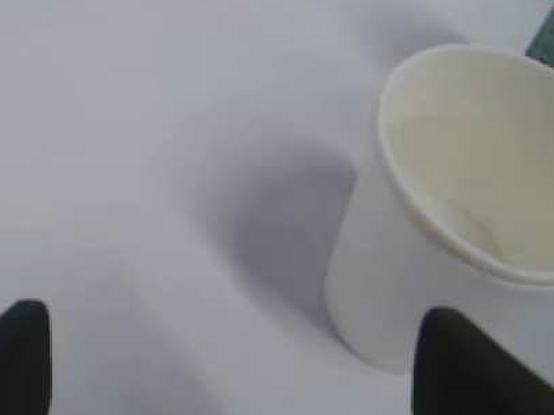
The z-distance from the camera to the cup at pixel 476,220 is 9.5 in.
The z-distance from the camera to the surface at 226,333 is 9.0 in.
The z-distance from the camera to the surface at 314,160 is 11.0 in.
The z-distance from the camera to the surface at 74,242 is 9.3 in.
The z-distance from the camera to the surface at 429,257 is 6.7 in.
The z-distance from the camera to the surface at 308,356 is 9.0 in.
